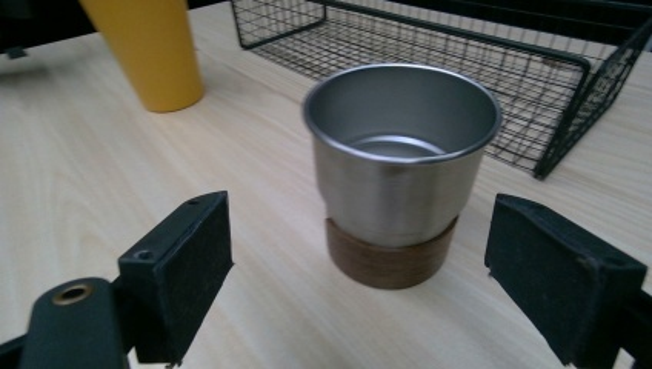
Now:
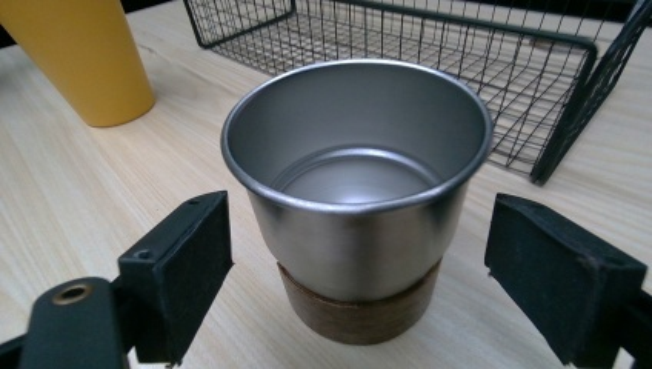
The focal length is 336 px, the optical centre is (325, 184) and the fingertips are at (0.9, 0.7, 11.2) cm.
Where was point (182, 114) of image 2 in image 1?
[228, 105]
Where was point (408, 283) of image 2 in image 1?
[429, 236]
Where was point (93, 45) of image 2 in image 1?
[162, 40]
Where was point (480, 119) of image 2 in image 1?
[492, 108]
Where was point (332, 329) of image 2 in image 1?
[367, 273]
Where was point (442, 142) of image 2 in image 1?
[461, 129]
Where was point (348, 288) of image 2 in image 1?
[383, 231]
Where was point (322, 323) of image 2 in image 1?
[359, 268]
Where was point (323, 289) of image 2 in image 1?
[365, 233]
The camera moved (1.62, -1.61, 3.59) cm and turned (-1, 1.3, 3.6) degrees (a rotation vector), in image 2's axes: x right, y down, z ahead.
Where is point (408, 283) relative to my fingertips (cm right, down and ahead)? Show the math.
In image 1: (429, 236)
Lens distortion: small
Without the rotation = (429, 236) rotated by (1, -1.3, -3.6) degrees = (423, 223)
Shift in y = 223 - 283 = -60 px
Pixels from centre = 223 - 184 = 39 px
Depth = (focal length · move down - pixels from centre · move ahead) / shift = (336 · (-1.61) - 39 · 3.59) / (-60) = (-540.96 - 140.01) / (-60) = -680.97 / (-60) = 11.3 cm
Right of the camera = (x - centre x) · depth / focal length = (408 - 325) · 11.3 / 336 = 2.8 cm
Down from the camera = (y - centre y) · depth / focal length = (283 - 184) · 11.3 / 336 = 3.3 cm
Offset = (right, down, depth) - fingertips = (2.8, 3.3, 11.3) - (0.9, 0.7, 11.2) = (1.9, 2.6, 0.1) cm
Is that point where the fingertips would close? no
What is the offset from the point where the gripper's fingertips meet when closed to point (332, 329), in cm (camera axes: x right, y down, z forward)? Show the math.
In image 1: (367, 273)
Lens distortion: small
Without the rotation = (367, 273) rotated by (1, -1.3, -3.6) degrees = (364, 264)
Shift in y = 264 - 329 = -65 px
Pixels from centre = 264 - 184 = 80 px
Depth = (focal length · move down - pixels from centre · move ahead) / shift = (336 · (-1.61) - 80 · 3.59) / (-65) = (-540.96 - 287.2) / (-65) = -828.16 / (-65) = 12.7 cm
Right of the camera = (x - centre x) · depth / focal length = (332 - 325) · 12.7 / 336 = 0.3 cm
Down from the camera = (y - centre y) · depth / focal length = (329 - 184) · 12.7 / 336 = 5.5 cm
Offset = (right, down, depth) - fingertips = (0.3, 5.5, 12.7) - (0.9, 0.7, 11.2) = (-0.6, 4.8, 1.5) cm
Is that point where the fingertips would close? no
